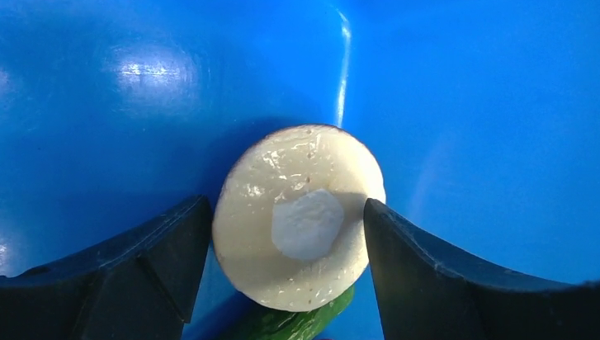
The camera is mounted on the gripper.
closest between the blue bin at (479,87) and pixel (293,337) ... blue bin at (479,87)
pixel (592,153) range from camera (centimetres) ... 11.0
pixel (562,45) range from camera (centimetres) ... 11.4
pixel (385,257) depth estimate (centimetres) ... 10.9
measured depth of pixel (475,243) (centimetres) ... 14.0
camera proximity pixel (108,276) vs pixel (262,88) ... pixel (108,276)
